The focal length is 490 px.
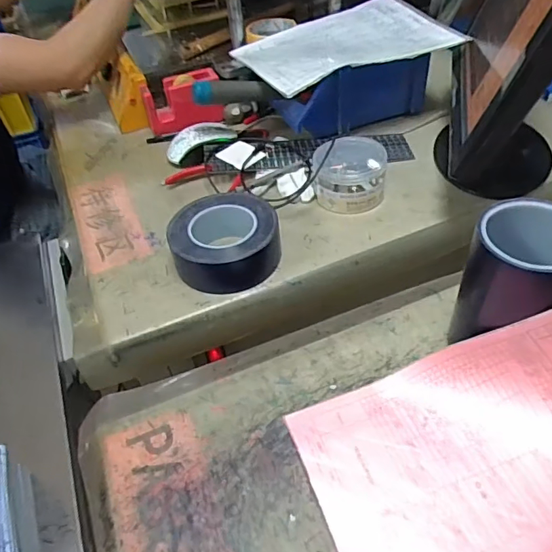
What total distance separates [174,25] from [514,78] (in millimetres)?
753

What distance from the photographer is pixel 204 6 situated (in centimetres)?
101.7

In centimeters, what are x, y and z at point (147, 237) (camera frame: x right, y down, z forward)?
(-17.4, -5.2, 66.8)

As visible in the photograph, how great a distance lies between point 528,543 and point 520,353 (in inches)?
5.82

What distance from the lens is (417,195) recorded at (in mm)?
681

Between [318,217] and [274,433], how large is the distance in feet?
1.02

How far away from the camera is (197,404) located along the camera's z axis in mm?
483

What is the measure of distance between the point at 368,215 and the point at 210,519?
0.42 m

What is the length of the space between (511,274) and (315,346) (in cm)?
20.7

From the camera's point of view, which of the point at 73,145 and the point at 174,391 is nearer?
the point at 174,391

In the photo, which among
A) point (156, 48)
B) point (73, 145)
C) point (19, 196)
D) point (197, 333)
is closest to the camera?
point (197, 333)

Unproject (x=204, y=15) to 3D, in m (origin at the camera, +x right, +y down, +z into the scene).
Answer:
(-0.146, -0.535, 1.016)

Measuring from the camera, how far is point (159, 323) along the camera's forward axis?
56.5 centimetres

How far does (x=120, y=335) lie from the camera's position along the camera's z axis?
1.786ft

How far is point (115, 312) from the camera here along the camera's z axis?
22.24 inches

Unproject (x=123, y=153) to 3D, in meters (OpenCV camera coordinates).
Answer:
(-0.255, -0.206, 0.828)

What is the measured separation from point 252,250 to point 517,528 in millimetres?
361

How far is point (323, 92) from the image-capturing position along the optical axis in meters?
0.74

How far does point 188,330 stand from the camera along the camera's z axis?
0.56 m

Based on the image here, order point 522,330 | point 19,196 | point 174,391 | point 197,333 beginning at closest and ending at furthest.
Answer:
point 522,330 → point 174,391 → point 197,333 → point 19,196

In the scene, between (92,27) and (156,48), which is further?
(156,48)

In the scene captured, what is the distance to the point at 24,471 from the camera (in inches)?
21.53

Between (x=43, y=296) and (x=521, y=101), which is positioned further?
(x=43, y=296)
